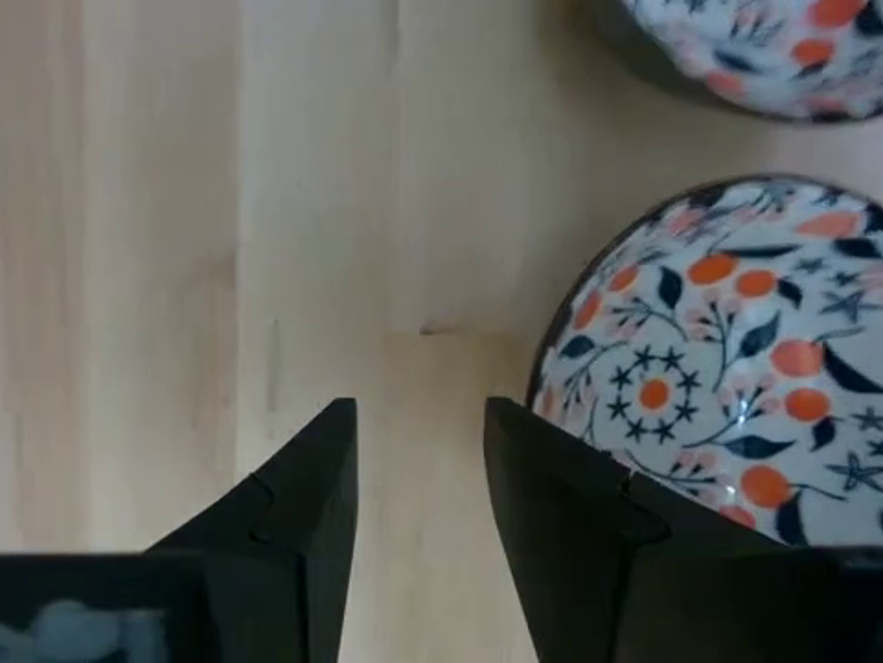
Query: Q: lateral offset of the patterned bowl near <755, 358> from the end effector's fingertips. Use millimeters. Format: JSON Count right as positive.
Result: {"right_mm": 102}
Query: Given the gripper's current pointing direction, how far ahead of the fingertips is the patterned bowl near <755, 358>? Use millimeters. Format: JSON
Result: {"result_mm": 69}
